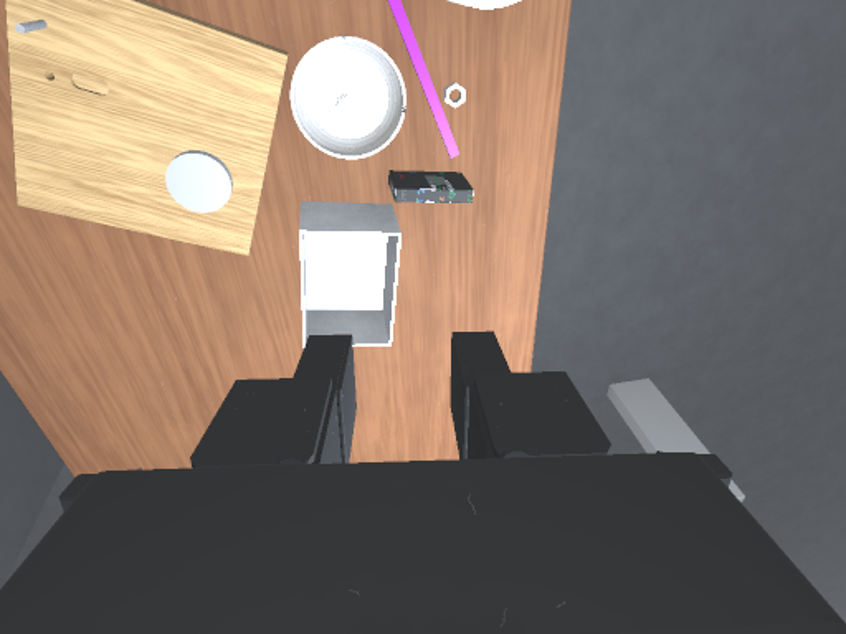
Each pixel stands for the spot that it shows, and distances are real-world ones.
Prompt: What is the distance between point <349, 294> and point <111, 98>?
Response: 24.4 centimetres

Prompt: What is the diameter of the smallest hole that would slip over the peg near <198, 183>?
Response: 4.7 centimetres

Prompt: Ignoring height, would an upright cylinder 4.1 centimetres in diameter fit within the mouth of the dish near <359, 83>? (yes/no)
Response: yes

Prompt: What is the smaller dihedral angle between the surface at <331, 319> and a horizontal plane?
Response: 90 deg

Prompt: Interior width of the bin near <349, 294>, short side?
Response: 7.5 centimetres

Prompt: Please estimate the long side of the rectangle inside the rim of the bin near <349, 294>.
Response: 11.0 centimetres

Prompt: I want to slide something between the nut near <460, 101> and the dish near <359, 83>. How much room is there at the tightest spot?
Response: 3.4 centimetres

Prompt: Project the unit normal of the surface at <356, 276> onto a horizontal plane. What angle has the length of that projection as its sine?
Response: 0 deg

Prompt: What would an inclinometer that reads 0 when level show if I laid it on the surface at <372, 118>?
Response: 2 deg

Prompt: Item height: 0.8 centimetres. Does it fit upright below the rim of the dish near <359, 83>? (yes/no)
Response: yes

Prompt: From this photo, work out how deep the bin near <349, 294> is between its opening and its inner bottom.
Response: 5.9 centimetres

